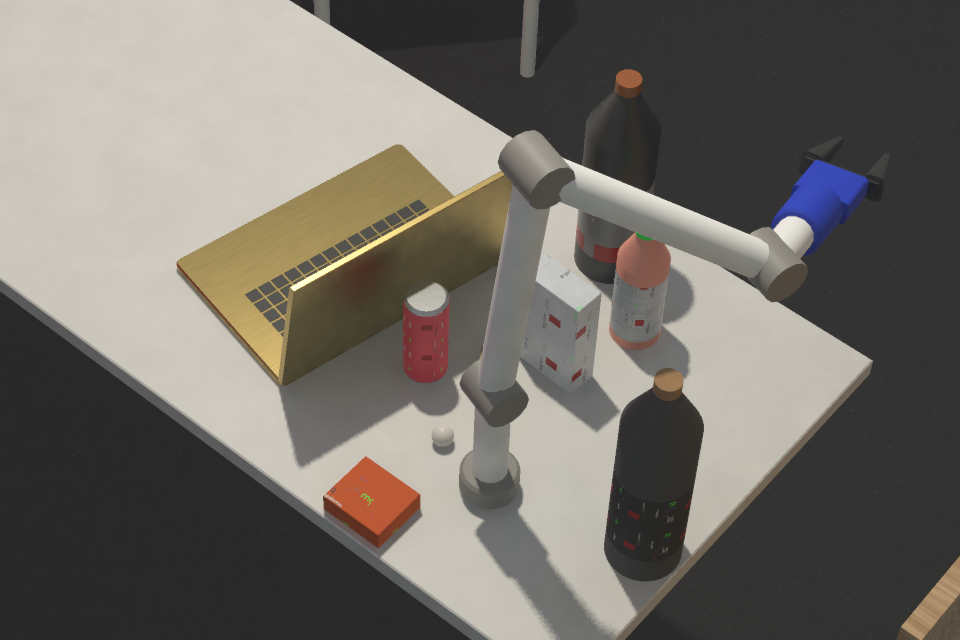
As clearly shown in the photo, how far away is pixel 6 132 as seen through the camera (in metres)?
2.84

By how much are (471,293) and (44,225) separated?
54.3 centimetres

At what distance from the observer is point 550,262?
8.272 ft

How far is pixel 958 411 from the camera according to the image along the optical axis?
362.9cm

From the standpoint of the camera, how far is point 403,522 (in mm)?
2471

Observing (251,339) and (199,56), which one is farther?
(199,56)

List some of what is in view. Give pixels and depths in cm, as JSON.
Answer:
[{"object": "ball", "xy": [442, 435], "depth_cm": 252.5}, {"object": "bottle", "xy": [653, 480], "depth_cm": 228.5}]

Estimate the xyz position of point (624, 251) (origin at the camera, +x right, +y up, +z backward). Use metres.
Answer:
(0.167, 0.079, -2.542)

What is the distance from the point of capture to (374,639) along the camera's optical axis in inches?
130.94

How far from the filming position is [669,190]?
3.92 meters

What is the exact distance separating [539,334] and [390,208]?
1.010 ft

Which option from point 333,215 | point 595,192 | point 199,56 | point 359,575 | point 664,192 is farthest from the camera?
point 664,192

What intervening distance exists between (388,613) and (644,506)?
1107mm

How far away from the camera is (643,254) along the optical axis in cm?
252.4

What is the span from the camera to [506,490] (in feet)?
8.10

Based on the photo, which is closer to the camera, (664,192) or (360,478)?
(360,478)

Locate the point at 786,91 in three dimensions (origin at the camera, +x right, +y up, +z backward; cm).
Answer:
(57.1, 42.6, -408.9)

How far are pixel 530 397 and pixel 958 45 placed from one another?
1904 mm
